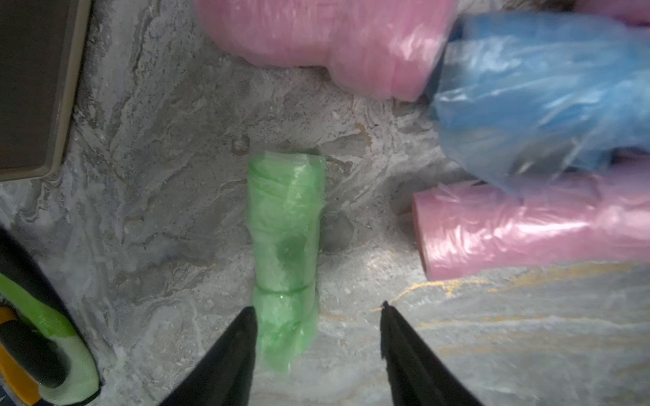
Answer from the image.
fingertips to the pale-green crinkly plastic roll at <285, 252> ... 0.034 metres.
